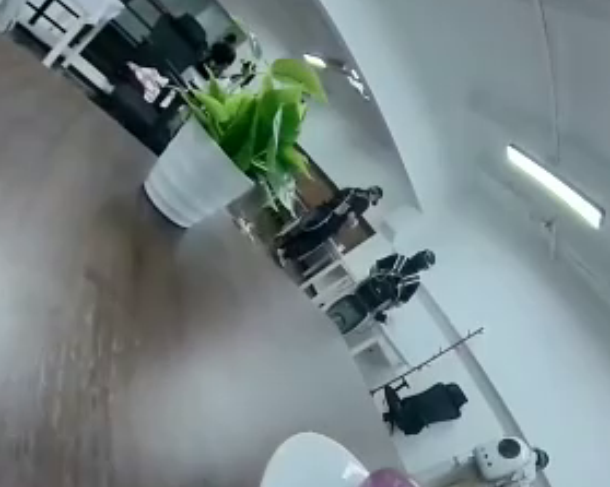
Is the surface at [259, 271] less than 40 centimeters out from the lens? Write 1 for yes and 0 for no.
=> 0
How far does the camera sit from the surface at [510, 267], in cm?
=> It's 390.8 centimeters away.
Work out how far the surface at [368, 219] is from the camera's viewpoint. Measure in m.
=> 5.195 meters.
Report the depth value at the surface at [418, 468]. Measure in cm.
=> I'd say 296.4 centimeters.
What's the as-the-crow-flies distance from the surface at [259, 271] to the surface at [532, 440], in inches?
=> The distance is about 147.6 inches.
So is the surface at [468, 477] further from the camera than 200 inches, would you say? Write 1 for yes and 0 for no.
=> 0
